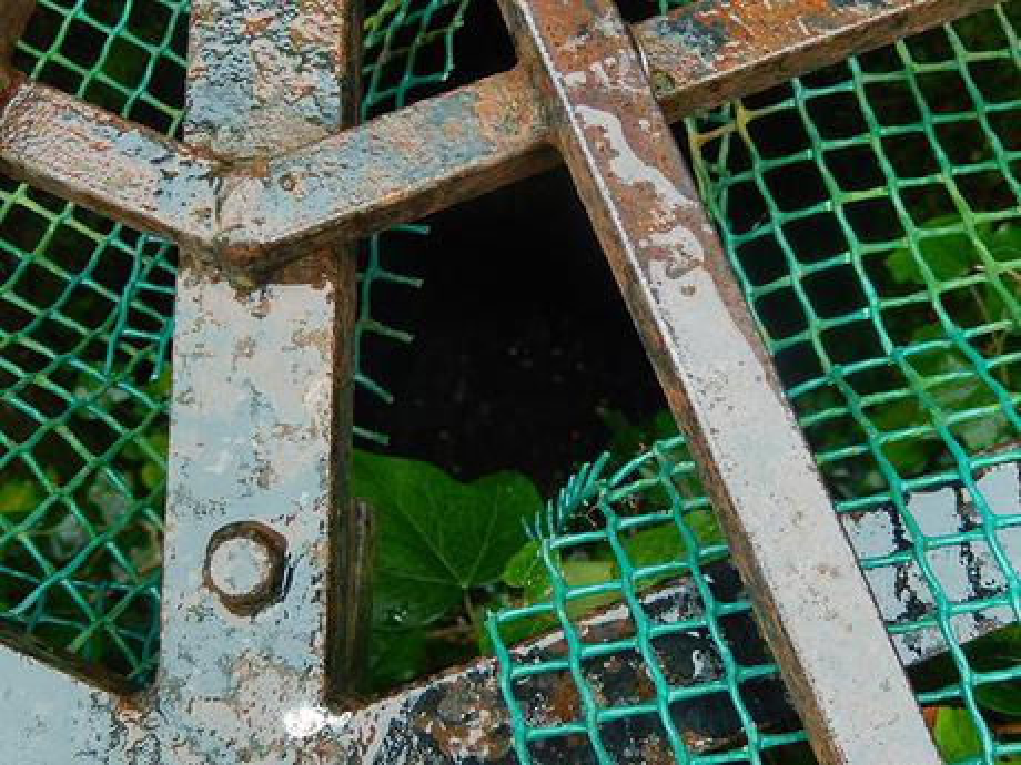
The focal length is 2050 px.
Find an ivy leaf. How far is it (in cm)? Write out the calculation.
Pixel: (438, 533)
Opposite edges: (376, 566), (533, 484)
Size in pixels = √((533 - 376)² + (566 - 484)²) = 177 px
Physical size ≈ 5.2 cm
Depth = focal length × physical size / size in pixels = 2050 × 5.2 / 177 = 60.2 cm
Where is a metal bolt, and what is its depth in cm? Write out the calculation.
Pixel: (247, 566)
Opposite edges: (245, 522), (247, 615)
Size in pixels = √((247 - 245)² + (615 - 522)²) = 93 px
Physical size ≈ 2.1 cm
Depth = focal length × physical size / size in pixels = 2050 × 2.1 / 93 = 46.3 cm
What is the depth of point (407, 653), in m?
0.596
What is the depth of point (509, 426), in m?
0.805
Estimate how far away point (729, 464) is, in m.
0.433
